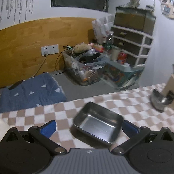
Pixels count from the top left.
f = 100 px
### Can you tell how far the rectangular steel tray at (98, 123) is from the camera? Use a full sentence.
Relative to the camera, the rectangular steel tray at (98, 123) sits at a depth of 0.294 m.

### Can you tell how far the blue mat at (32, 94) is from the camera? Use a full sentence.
Relative to the camera, the blue mat at (32, 94) sits at a depth of 0.615 m.

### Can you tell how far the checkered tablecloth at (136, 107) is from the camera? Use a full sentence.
Relative to the camera, the checkered tablecloth at (136, 107) sits at a depth of 0.363 m.

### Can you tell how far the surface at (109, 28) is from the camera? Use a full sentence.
Relative to the camera, the surface at (109, 28) sits at a depth of 0.749 m.

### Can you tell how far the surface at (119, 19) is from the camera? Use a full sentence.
Relative to the camera, the surface at (119, 19) sits at a depth of 0.660 m.

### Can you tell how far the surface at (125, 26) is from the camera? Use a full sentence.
Relative to the camera, the surface at (125, 26) sits at a depth of 0.639 m.

